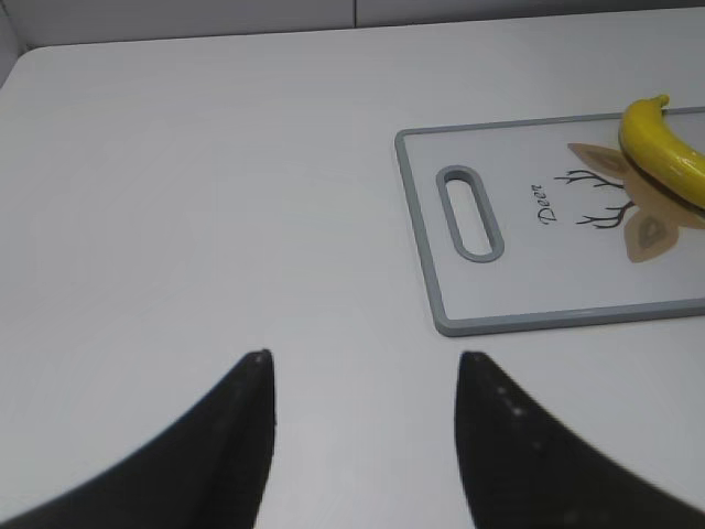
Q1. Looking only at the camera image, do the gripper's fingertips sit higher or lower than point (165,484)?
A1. higher

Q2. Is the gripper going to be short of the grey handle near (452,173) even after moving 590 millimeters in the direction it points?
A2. no

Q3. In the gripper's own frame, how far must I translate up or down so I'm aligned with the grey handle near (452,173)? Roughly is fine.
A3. down: 34 millimeters

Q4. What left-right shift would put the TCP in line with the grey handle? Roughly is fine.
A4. right: 82 millimeters

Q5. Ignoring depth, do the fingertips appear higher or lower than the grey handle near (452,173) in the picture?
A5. lower

